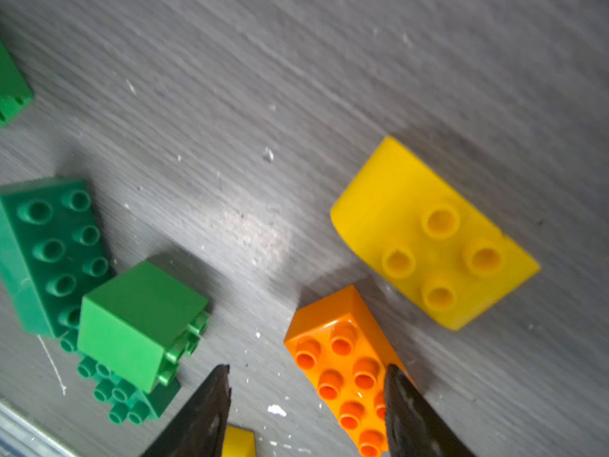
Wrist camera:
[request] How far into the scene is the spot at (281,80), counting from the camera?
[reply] 89 mm.
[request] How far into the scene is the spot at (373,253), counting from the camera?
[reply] 79 mm.
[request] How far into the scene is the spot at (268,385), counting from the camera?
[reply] 137 mm.
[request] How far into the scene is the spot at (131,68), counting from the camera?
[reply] 102 mm.
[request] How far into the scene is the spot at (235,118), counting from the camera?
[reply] 97 mm.
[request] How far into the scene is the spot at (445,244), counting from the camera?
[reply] 71 mm.
